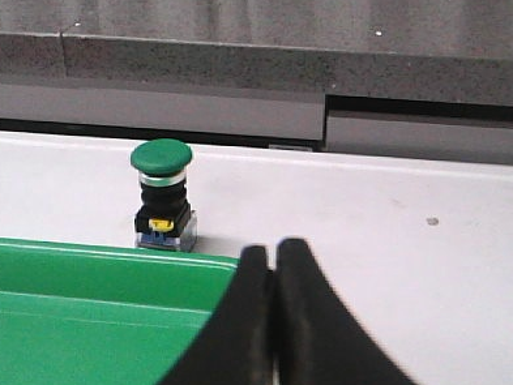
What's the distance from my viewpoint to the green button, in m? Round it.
0.39 m or so.
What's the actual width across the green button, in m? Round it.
Somewhere near 0.04 m.
